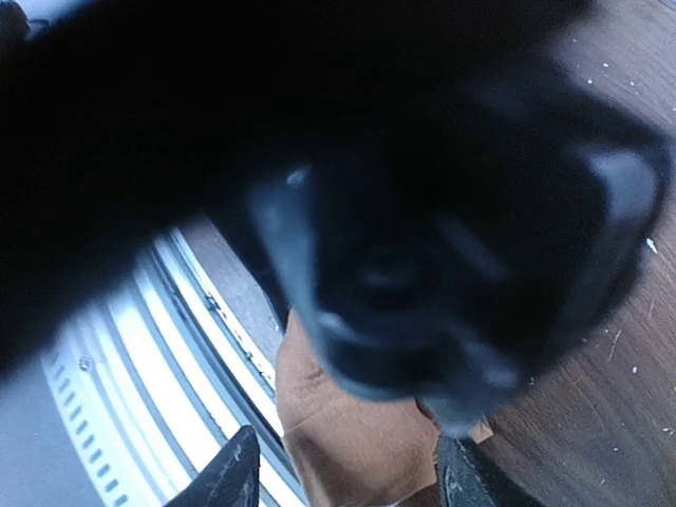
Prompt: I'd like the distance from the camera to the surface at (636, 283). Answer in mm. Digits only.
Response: 135

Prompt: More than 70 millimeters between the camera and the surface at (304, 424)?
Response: Yep

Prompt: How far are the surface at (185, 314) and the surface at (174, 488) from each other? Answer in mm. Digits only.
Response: 101

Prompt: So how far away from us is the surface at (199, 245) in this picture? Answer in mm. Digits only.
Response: 195

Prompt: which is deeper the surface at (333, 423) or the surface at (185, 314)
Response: surface at (185, 314)

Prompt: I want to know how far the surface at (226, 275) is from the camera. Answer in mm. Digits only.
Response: 185

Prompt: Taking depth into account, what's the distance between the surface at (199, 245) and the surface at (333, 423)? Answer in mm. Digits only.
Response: 136

